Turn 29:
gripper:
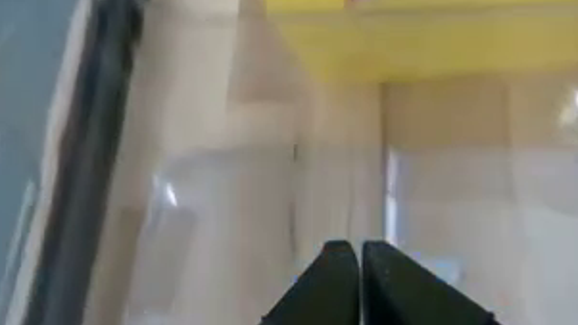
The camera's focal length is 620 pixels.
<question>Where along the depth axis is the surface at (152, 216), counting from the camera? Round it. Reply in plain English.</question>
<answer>Estimated at 11 inches.</answer>
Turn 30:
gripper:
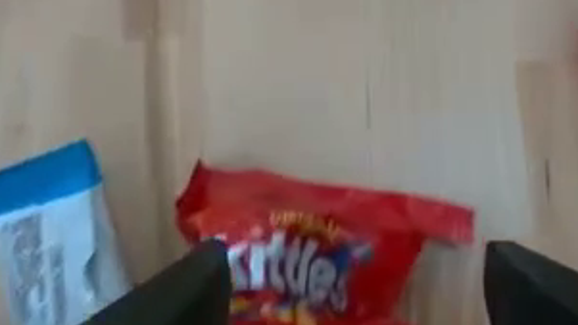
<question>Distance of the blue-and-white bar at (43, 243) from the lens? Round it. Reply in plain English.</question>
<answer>The camera is 6 inches from the blue-and-white bar at (43, 243).</answer>
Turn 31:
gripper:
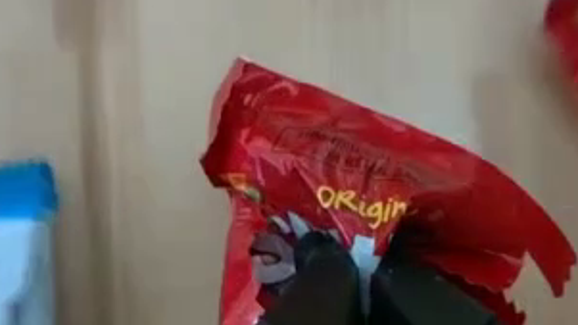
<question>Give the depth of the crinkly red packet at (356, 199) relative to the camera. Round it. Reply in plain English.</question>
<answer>Somewhere near 4 inches.</answer>
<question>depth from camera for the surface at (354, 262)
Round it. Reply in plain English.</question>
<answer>That's 4 inches.</answer>
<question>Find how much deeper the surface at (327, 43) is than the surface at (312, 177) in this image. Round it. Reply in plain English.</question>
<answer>Roughly 3 inches.</answer>
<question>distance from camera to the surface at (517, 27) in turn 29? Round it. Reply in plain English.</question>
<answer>About 10 inches from the camera.</answer>
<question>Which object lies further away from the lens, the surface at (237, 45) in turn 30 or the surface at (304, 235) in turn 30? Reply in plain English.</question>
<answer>The surface at (237, 45) in turn 30, it's more distant.</answer>
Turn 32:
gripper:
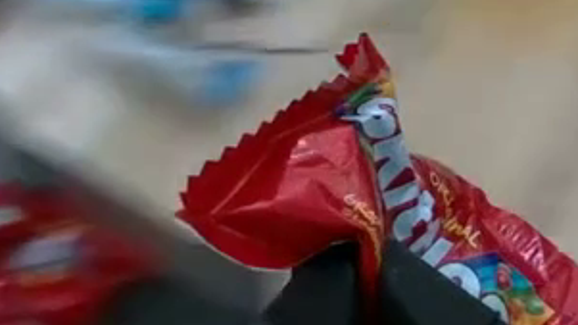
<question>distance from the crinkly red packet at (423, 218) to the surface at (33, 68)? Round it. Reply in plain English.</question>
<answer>The distance is about 12 inches.</answer>
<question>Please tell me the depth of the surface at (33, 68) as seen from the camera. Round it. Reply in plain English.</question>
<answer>Looks like 14 inches.</answer>
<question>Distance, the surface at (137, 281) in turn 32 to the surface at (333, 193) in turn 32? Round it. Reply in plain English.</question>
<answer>Best guess: 8 inches.</answer>
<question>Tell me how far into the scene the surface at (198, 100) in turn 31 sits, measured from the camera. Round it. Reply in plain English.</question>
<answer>7 inches, roughly.</answer>
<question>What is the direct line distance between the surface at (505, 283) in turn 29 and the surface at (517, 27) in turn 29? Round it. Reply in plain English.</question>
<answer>Around 4 inches.</answer>
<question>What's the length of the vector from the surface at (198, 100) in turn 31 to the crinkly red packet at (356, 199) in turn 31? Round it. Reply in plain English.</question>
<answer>Straight line: 3 inches.</answer>
